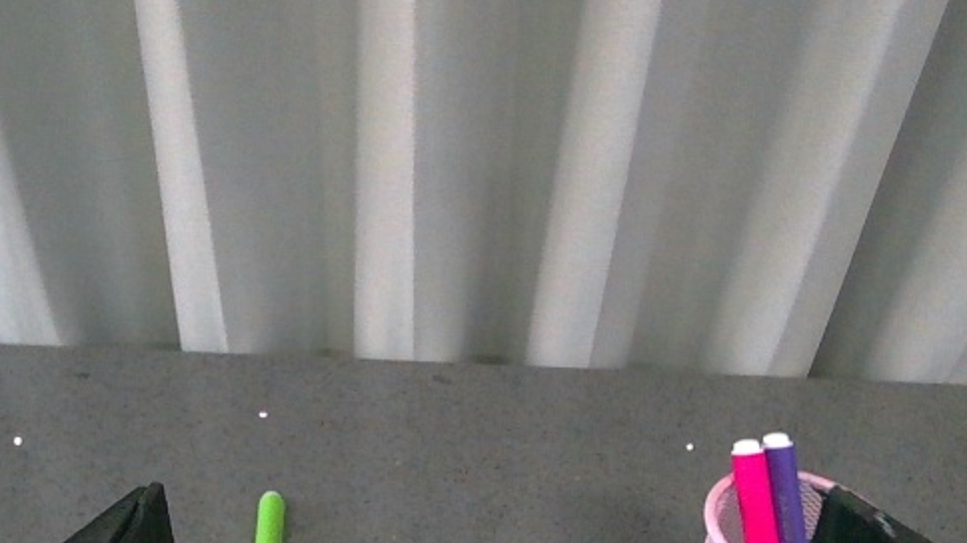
Q: Is the gripper to the left of the purple pen seen at (782,462) in the image? True or false?
A: True.
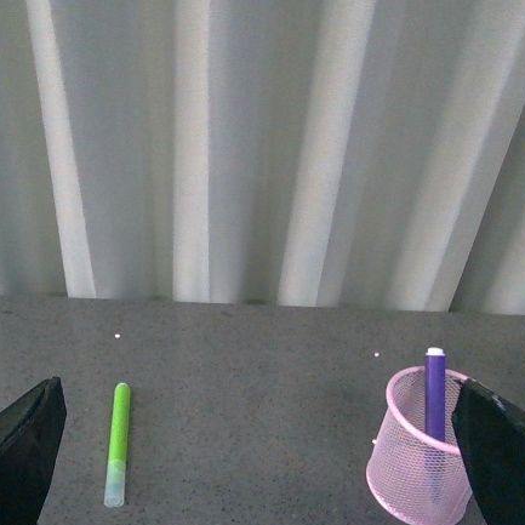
Q: Is the gripper to the left of the purple pen seen at (435,357) in the image? True or false?
A: True.
